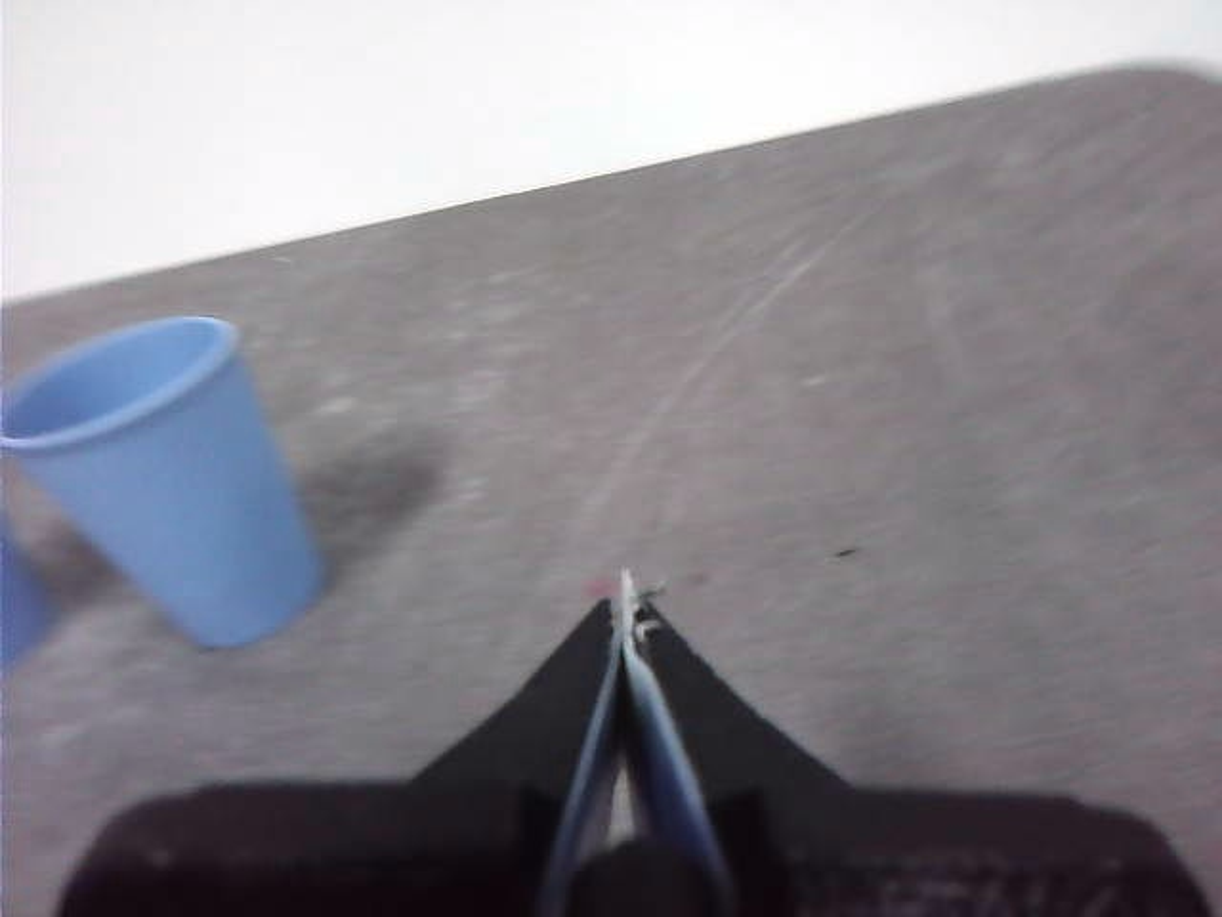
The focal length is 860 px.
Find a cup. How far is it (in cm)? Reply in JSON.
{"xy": [138, 428], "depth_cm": 27.0}
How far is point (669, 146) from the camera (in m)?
0.725
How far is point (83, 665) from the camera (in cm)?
34.1
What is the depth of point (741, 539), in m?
0.319
